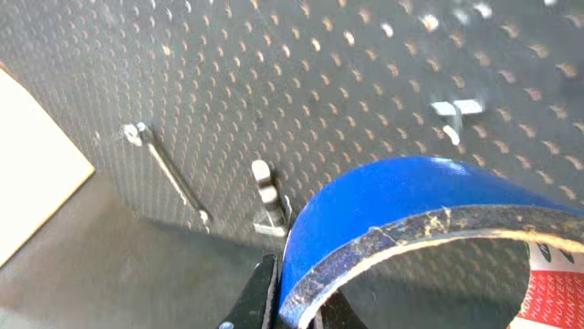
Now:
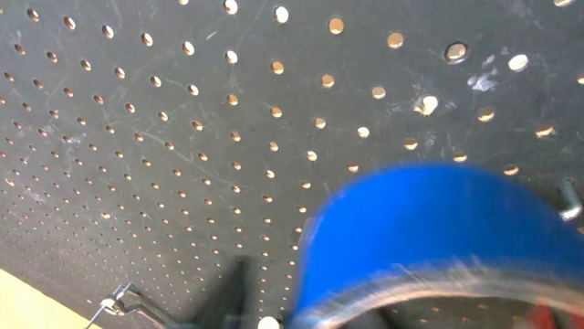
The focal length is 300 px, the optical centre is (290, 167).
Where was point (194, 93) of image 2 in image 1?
out of view
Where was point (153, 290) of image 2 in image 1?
[169, 131]
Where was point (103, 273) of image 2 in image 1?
[130, 107]
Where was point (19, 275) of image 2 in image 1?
[37, 93]
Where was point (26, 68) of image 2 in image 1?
out of view
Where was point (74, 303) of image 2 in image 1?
[80, 134]
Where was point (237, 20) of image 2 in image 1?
out of view
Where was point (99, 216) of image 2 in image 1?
[159, 50]
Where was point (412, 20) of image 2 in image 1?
out of view
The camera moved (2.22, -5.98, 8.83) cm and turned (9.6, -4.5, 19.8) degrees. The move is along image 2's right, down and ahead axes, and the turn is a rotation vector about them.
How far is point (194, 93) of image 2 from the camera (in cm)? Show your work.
Match in image 1: out of view, so can't triangulate
Depth by eye ≈ 13.7 cm
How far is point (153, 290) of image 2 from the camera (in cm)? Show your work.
Match in image 1: (169, 131)
Lens distortion: small
Corrected for the turn = (169, 131) rotated by (-9.6, 4.5, -19.8) degrees = (198, 219)
Parallax in y = 219 − 290 = -71 px
Pixels from centre = 219 − 167 = 52 px
Depth = (focal length × move down − pixels from centre × move ahead) / parallax = (300 × (-5.98) − 52 × 8.83) / (-71) = (-1794 − 459.16) / (-71) = -2253.16 / (-71) = 31.7 cm
